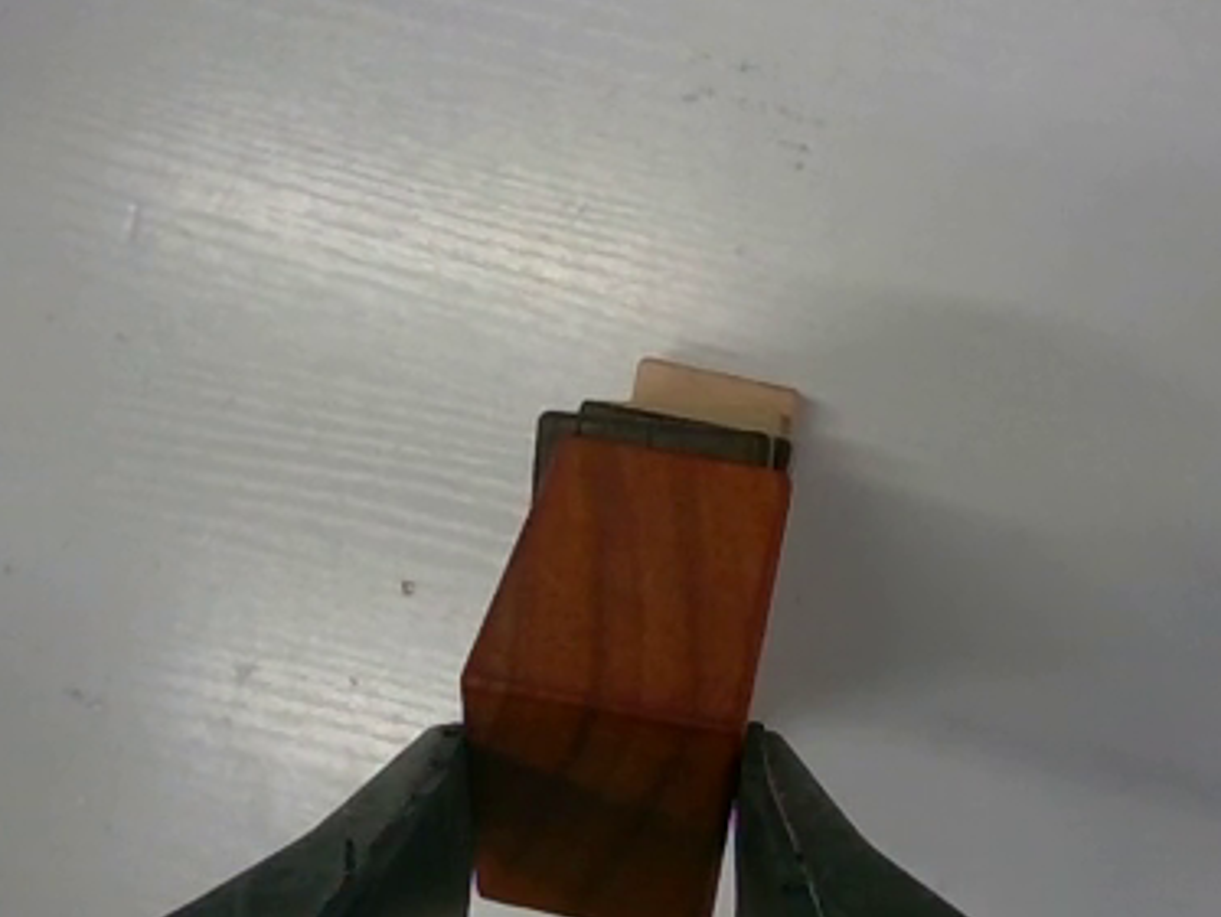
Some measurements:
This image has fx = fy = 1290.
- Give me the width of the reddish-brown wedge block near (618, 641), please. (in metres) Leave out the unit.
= 0.031
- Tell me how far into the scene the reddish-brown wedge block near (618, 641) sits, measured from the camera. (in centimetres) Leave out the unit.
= 14.3
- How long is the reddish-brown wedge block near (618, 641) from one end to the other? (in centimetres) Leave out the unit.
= 5.7
